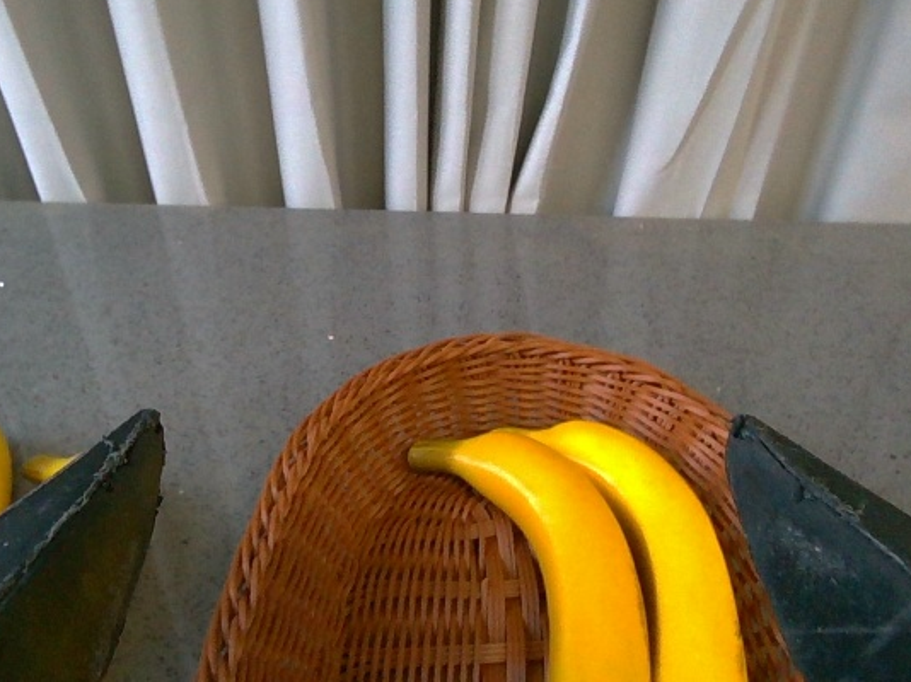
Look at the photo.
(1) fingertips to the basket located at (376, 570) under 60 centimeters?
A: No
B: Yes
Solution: B
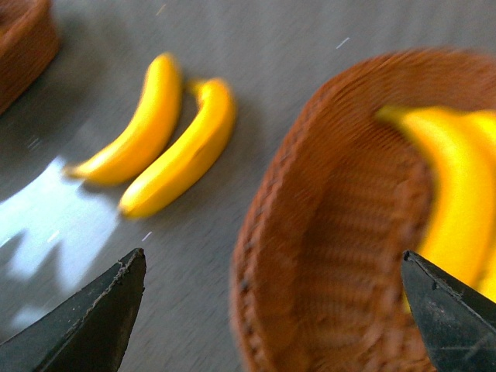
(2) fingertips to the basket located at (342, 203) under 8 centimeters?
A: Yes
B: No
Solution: B
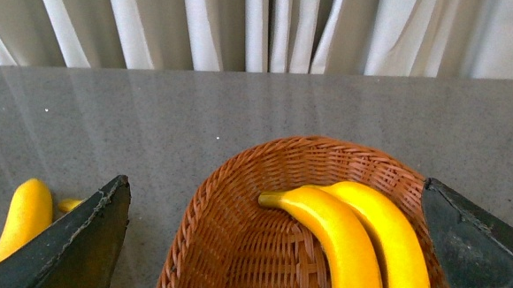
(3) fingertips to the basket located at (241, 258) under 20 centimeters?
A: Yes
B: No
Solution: B
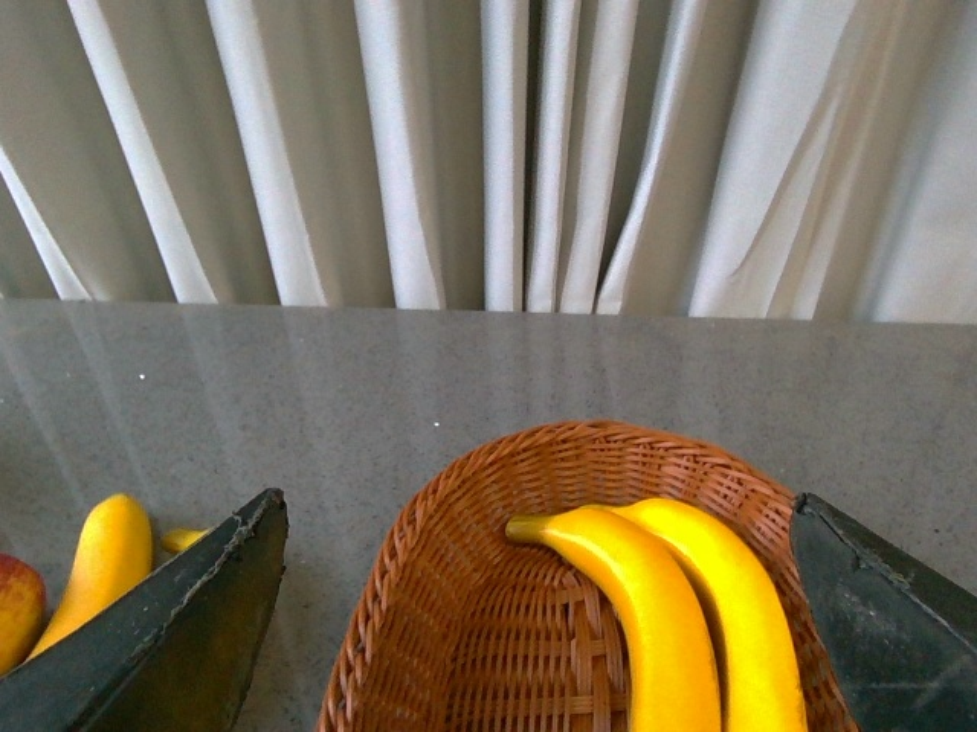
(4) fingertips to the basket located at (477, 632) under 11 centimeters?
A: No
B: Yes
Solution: A
